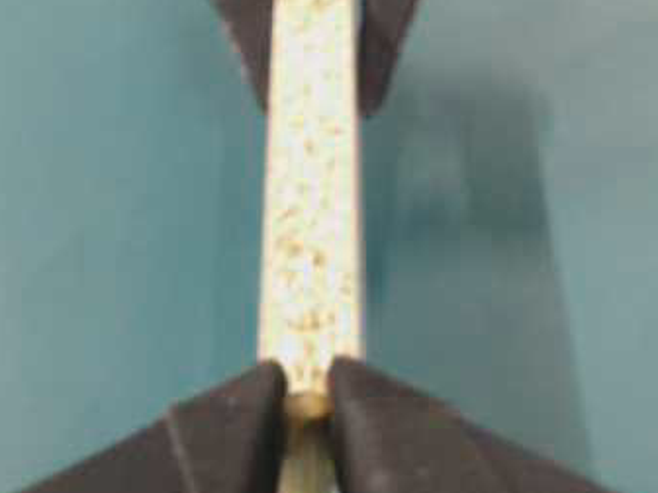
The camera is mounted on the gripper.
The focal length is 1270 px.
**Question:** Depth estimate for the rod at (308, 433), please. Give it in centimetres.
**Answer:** 15

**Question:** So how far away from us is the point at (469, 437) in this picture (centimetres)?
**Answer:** 12

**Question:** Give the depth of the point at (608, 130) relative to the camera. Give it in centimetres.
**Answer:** 29

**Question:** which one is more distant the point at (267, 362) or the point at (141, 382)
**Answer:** point at (141, 382)

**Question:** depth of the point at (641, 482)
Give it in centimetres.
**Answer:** 24

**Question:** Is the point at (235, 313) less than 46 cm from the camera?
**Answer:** yes

